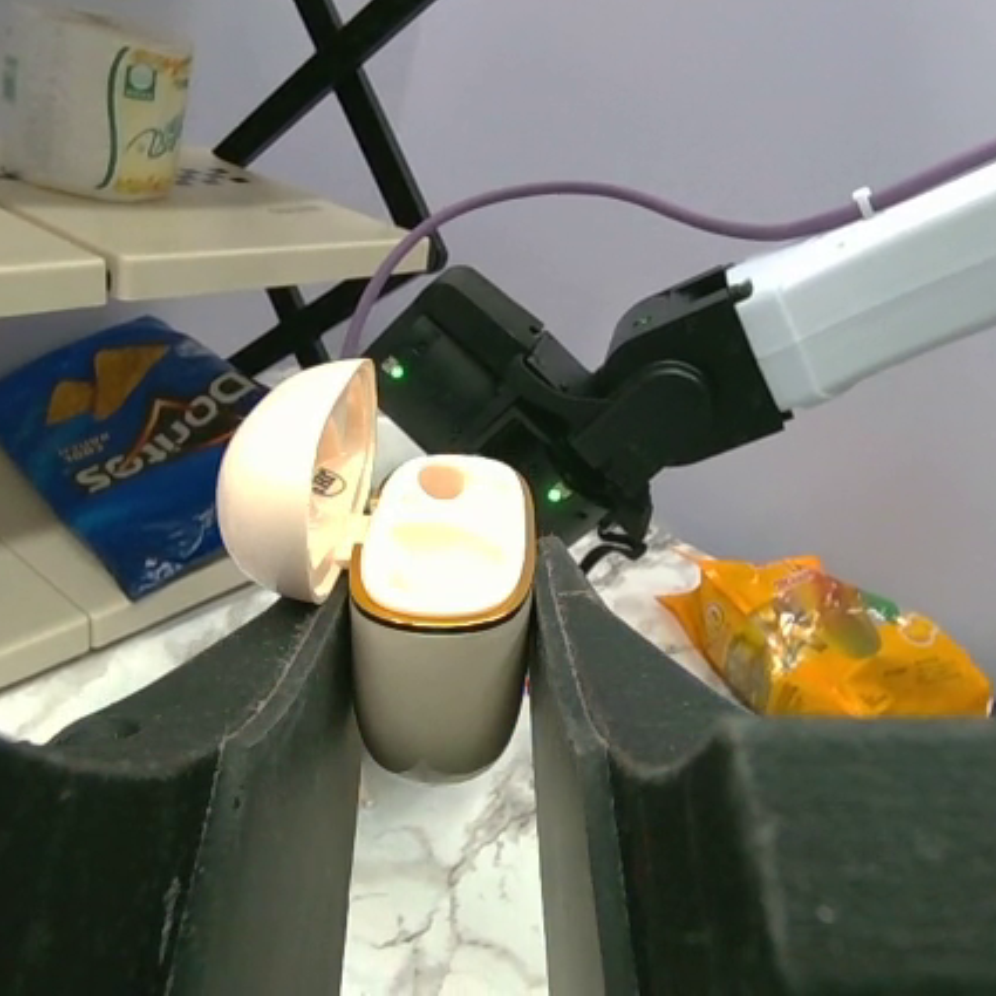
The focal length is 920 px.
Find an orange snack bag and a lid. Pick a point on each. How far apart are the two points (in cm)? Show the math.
Orange snack bag: at (797, 638), depth ~ 59.3 cm
Lid: at (298, 462), depth ~ 10.3 cm
Offset across the image ~ 25.4 cm
Depth offset = 59.3 - 10.3 = 49.0 cm
Total distance = sqrt(offset across the image**2 + depth offset**2) = sqrt(25.4**2 + 49.0**2) = 55.2 cm
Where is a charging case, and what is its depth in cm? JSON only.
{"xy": [439, 551], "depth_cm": 11.1}
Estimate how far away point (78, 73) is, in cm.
50.7
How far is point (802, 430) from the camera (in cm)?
77.9
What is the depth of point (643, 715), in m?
0.077
